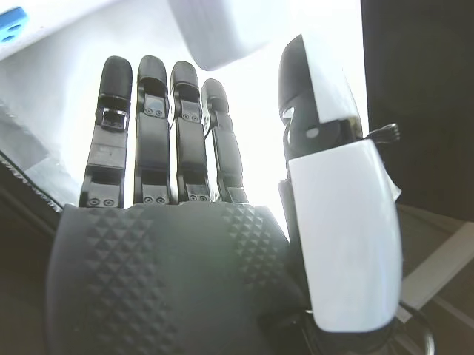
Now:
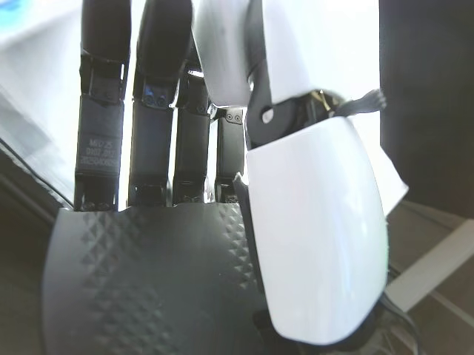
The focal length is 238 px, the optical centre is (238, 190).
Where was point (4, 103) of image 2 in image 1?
[4, 117]
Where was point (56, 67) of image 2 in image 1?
[55, 83]
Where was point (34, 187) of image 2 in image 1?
[33, 198]
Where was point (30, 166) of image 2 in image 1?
[30, 178]
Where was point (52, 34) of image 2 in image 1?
[51, 51]
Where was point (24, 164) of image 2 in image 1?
[24, 176]
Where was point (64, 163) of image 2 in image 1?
[62, 174]
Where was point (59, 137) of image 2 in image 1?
[58, 149]
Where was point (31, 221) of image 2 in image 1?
[30, 232]
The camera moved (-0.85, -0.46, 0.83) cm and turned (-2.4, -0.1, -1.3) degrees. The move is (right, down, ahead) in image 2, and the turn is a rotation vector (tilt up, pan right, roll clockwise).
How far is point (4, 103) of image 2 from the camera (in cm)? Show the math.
In image 1: (4, 117)
Lens distortion: too large to triangulate
Estimated depth: about 25.5 cm
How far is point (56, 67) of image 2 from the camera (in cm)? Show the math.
In image 1: (55, 83)
Lens distortion: too large to triangulate
Estimated depth: about 27.1 cm
